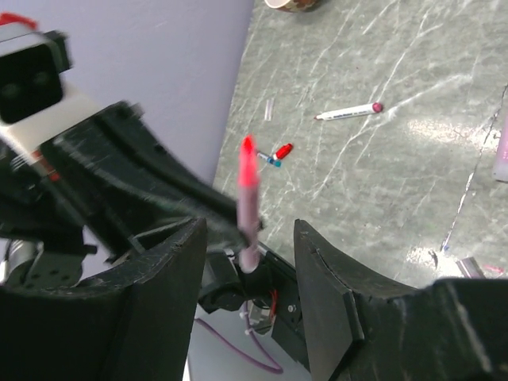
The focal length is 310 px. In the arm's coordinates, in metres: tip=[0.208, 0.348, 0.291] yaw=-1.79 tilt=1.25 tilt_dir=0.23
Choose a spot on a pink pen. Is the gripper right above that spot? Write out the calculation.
Pink pen: at (248, 208)
Where the gripper would land: (476, 232)
Gap right in the picture ~ -0.008 m
Gap up in the picture ~ 0.010 m
Picture right, in the arm's axes = (cos(yaw), sin(yaw)) = (cos(-1.79), sin(-1.79)) = (-0.217, -0.976)
Picture up, in the arm's axes = (-sin(yaw), cos(yaw)) = (0.976, -0.217)
Move = gap right * picture right + gap up * picture up = -0.008 * (-0.217, -0.976) + 0.010 * (0.976, -0.217) = (0.011, 0.006) m
Goal = tip + move = (0.208, 0.348) + (0.011, 0.006) = (0.219, 0.354) m
Length of the move = sqrt(0.011**2 + 0.006**2) = 0.013 m
Lined up (within 0.02 m)? 0.013 < 0.02, so yes
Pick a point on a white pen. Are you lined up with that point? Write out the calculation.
White pen: at (373, 107)
Where the gripper would land: (476, 232)
Gap right in the picture ~ -0.097 m
Gap up in the picture ~ 0.162 m
Picture right, in the arm's axes = (cos(yaw), sin(yaw)) = (cos(-1.79), sin(-1.79)) = (-0.217, -0.976)
Picture up, in the arm's axes = (-sin(yaw), cos(yaw)) = (0.976, -0.217)
Move = gap right * picture right + gap up * picture up = -0.097 * (-0.217, -0.976) + 0.162 * (0.976, -0.217) = (0.179, 0.060) m
Goal = tip + move = (0.208, 0.348) + (0.179, 0.060) = (0.387, 0.408) m
Length of the move = sqrt(0.179**2 + 0.060**2) = 0.189 m
Lined up (within 0.02 m)? 0.189 >= 0.02, so no
